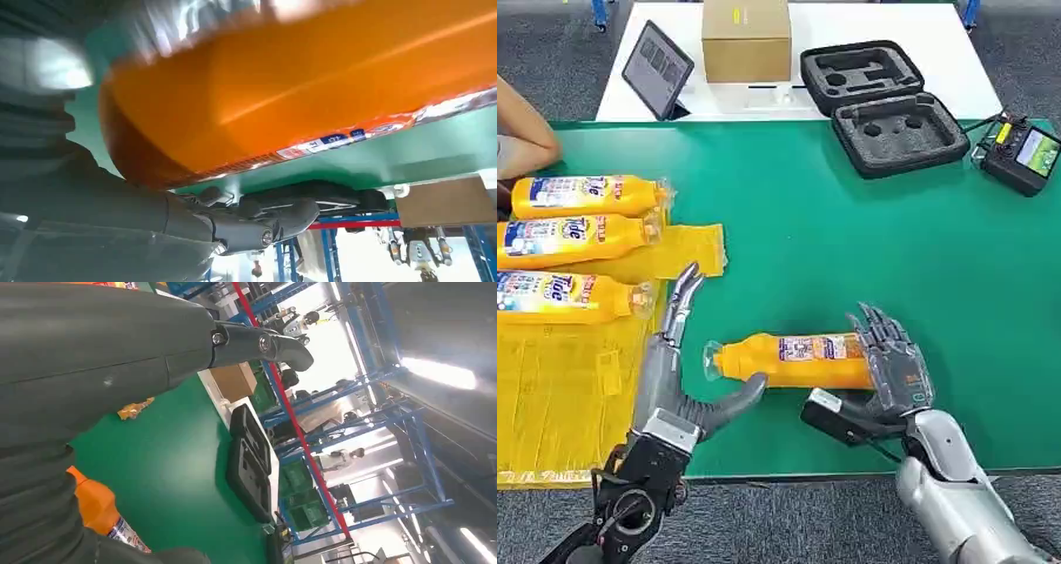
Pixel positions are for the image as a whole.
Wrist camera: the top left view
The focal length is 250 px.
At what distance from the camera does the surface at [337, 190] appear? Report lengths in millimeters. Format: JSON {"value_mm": 631}
